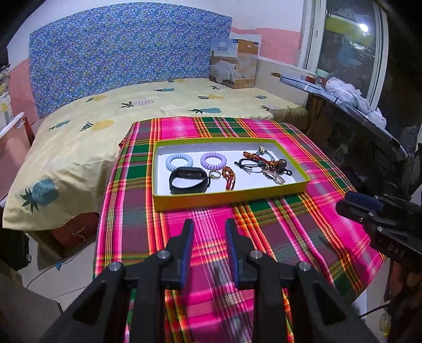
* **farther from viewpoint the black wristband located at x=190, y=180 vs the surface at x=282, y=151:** the surface at x=282, y=151
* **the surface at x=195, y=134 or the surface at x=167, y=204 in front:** the surface at x=167, y=204
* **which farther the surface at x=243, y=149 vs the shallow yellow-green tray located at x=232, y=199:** the surface at x=243, y=149
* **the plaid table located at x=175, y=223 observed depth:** 21.7 centimetres
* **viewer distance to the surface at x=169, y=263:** 7.3 centimetres
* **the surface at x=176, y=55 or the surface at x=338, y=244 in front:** the surface at x=338, y=244
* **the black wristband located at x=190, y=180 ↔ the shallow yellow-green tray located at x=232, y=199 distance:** 8.3 centimetres
